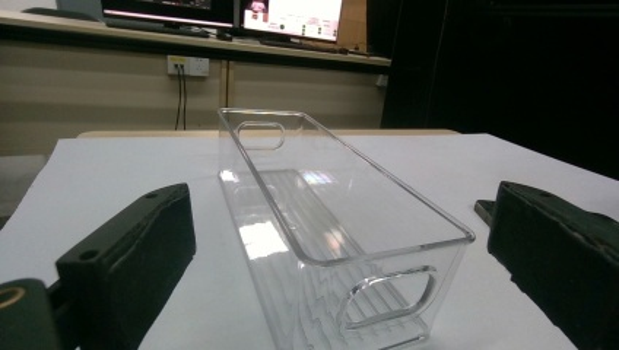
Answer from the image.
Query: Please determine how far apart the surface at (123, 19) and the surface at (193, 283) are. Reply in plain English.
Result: Taking depth into account, the surface at (123, 19) and the surface at (193, 283) are 1693mm apart.
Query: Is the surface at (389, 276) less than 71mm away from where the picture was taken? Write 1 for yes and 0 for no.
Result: 0
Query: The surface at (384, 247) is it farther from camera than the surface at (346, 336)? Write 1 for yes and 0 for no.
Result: 1
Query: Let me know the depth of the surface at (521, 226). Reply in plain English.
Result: Relative to the camera, the surface at (521, 226) sits at a depth of 80mm.
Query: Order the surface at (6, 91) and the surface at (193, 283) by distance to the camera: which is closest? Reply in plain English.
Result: Looking at the surface at (6, 91) and the surface at (193, 283), the camera sits closer to the surface at (193, 283).
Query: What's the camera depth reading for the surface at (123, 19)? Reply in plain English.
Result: The camera sees the surface at (123, 19) at a depth of 1473mm.
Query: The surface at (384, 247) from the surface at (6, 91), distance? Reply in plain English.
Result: The direct distance between the surface at (384, 247) and the surface at (6, 91) works out to 1498mm.
